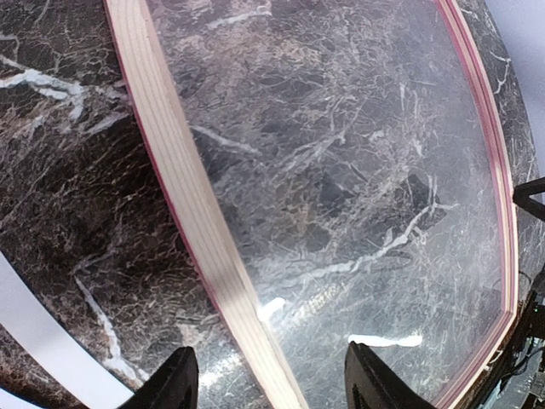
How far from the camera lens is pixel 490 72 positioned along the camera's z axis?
27.8cm

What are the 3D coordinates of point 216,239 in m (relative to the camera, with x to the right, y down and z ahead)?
(-0.022, 0.016, 0.134)

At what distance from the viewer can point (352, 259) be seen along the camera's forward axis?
0.171 metres

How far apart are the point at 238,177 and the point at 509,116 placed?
16.22 inches

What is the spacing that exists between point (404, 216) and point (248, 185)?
0.386ft

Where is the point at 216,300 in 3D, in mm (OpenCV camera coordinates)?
(-23, 45, 134)

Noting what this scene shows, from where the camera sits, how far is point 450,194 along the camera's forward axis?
0.718 feet

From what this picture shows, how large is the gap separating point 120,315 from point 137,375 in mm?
34

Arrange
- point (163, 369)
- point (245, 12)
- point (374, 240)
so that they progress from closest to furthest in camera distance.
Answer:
point (163, 369), point (245, 12), point (374, 240)

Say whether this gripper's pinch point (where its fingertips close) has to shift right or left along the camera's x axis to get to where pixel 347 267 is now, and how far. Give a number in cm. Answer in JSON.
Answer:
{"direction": "right", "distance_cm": 4.7}

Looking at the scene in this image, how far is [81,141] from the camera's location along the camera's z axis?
0.363ft

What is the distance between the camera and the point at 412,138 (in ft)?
0.642

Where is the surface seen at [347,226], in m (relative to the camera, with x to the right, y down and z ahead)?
(0.049, 0.012, 0.169)

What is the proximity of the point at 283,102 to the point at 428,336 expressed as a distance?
0.225m

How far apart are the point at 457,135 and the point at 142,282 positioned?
0.276 metres

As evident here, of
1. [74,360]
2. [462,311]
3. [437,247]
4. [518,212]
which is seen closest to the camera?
[74,360]

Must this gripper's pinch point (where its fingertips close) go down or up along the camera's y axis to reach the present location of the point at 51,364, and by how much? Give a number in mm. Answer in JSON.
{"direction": "down", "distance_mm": 23}

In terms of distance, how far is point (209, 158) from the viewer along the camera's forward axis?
0.444ft

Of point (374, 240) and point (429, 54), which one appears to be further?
point (429, 54)

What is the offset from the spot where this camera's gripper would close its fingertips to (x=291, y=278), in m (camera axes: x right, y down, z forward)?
(0.012, -0.015, 0.061)

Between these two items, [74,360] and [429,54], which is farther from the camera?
[429,54]

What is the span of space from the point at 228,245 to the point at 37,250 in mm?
92

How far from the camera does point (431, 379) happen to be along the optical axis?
221mm

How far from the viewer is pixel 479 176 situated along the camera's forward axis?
245mm

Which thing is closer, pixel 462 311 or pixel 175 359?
pixel 175 359

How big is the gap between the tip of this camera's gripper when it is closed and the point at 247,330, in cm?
5.0

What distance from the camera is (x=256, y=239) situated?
146 mm
